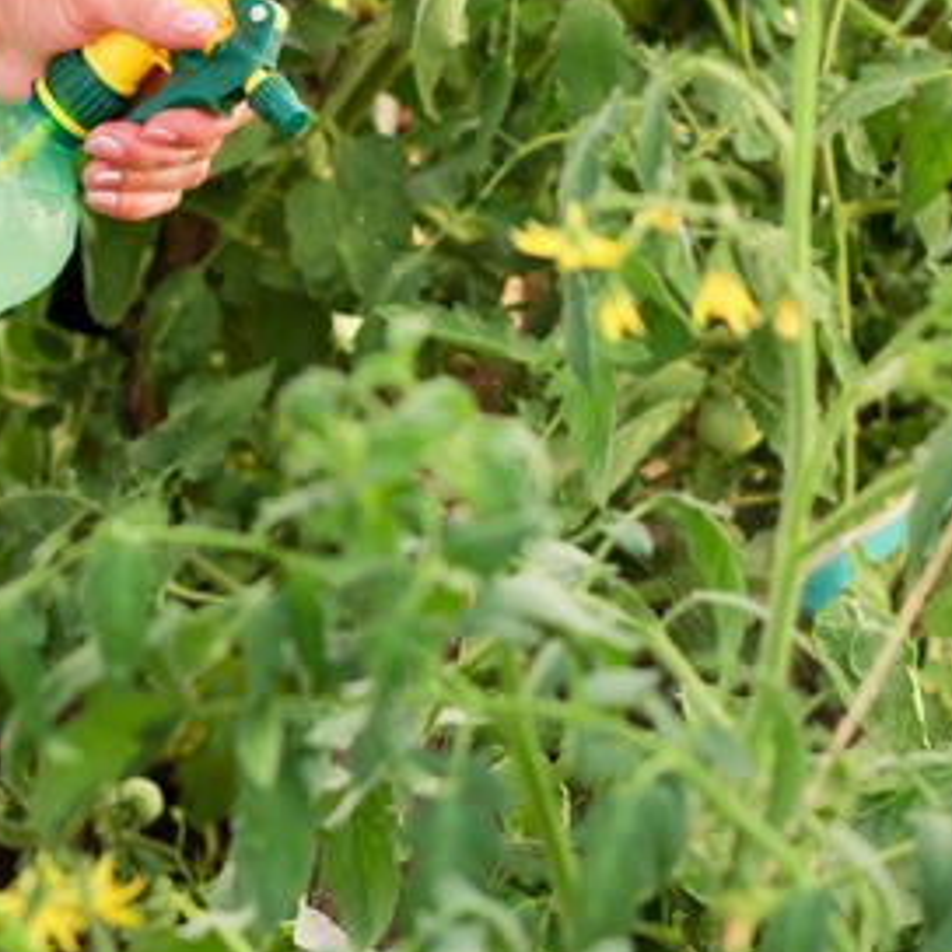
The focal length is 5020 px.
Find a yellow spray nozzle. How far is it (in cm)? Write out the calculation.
Location: (180, 71)
Edge pixels: (43, 78), (281, 40)
Span in pixels = sqrt((281 - 43)^2 + (78 - 40)^2) = 241 px
Physical span: about 9.2 cm
Depth = focal length * physical span / span in pixels = 5020 * 9.2 / 241 = 191.6 cm
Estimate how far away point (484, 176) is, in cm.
219.2
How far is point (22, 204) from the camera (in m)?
2.011
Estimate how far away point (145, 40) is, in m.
1.914
